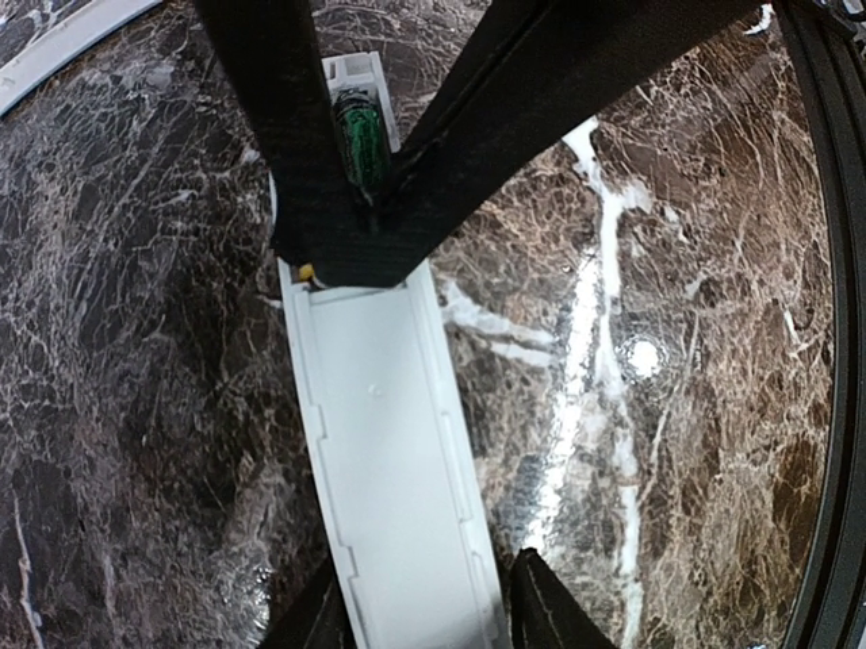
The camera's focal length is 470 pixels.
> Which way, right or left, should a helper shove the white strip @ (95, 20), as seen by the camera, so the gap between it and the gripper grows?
Left.
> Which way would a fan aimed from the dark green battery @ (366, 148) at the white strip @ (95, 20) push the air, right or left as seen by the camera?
Left.
